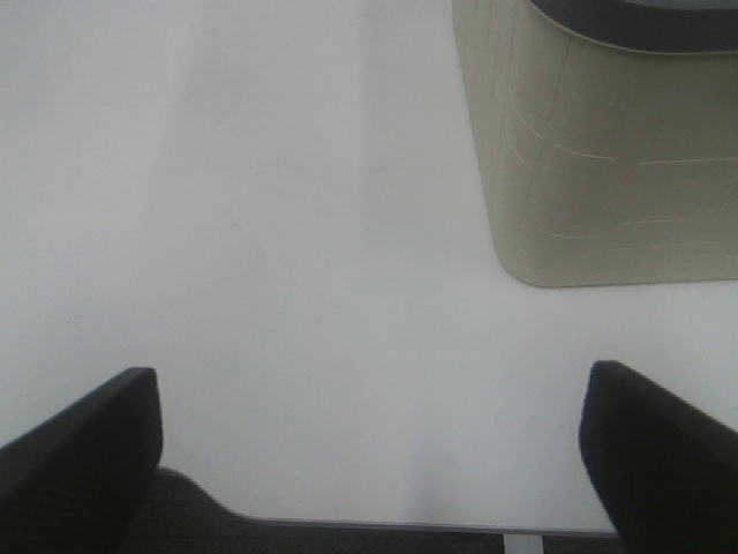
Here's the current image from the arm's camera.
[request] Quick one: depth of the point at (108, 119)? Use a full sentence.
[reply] The point at (108, 119) lies at roughly 19.0 inches from the camera.
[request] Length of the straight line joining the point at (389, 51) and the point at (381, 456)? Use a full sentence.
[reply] The actual distance between the point at (389, 51) and the point at (381, 456) is close to 14.0 inches.
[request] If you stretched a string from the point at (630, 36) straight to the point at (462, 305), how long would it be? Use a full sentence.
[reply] The point at (630, 36) and the point at (462, 305) are 8.1 inches apart.
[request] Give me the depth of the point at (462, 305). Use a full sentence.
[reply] The point at (462, 305) is at a depth of 14.8 inches.
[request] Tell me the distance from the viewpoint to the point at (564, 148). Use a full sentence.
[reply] Measured from the camera, the point at (564, 148) is 10.5 inches away.
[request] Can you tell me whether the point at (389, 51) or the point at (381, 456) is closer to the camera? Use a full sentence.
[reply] Comparing the point at (389, 51) and the point at (381, 456), the smaller distance from the camera belongs to the point at (381, 456).
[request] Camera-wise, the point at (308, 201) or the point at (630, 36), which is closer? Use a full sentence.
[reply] Of the point at (630, 36) and the point at (308, 201), the one nearer the lens is the point at (630, 36).
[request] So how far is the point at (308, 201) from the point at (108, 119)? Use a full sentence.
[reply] The point at (108, 119) lies at a distance from the point at (308, 201) of about 7.6 inches.
